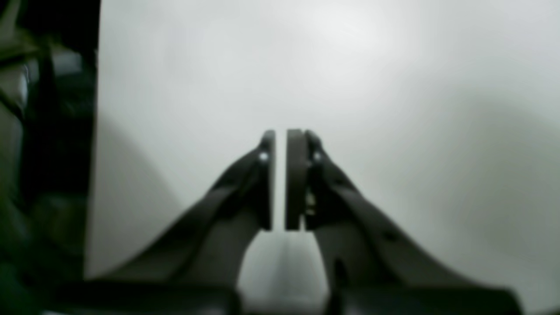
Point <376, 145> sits 0.18 metres from the camera.
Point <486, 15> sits 0.18 metres from the camera.
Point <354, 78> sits 0.19 metres from the camera.
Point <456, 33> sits 0.18 metres from the camera.
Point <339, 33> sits 0.20 metres from the camera.
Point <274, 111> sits 0.21 metres from the camera.
